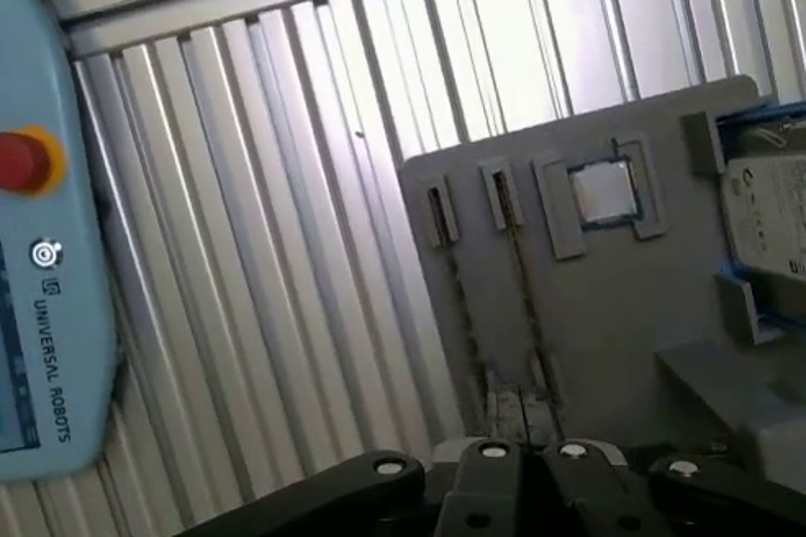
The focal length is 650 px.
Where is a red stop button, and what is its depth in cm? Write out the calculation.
Location: (13, 159)
Opposite edges: (14, 133), (14, 192)
Size in the image = 192 - 133 = 59 px
Actual size ≈ 2.9 cm
Distance from the camera = focal length × actual size / size in the image = 650 × 2.9 / 59 = 31.9 cm
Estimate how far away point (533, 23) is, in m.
0.364
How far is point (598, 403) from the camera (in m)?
0.378
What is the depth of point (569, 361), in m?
0.376
